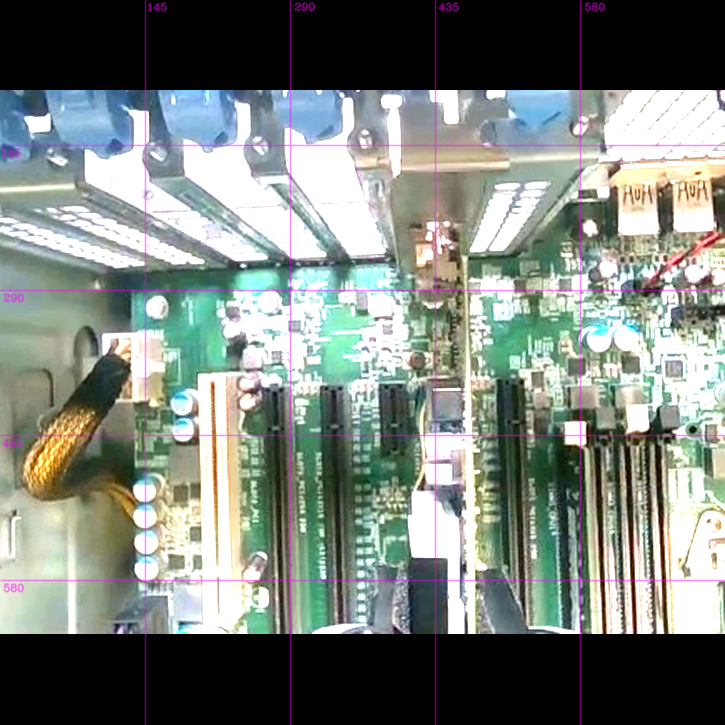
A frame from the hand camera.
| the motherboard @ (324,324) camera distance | 23.6 centimetres |
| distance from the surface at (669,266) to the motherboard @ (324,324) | 11.6 centimetres |
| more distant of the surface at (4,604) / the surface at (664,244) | the surface at (664,244) |
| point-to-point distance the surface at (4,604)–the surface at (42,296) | 8.8 centimetres |
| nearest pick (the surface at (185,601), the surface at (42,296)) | the surface at (42,296) |
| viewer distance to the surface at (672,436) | 20.8 centimetres |
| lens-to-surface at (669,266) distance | 19.7 centimetres |
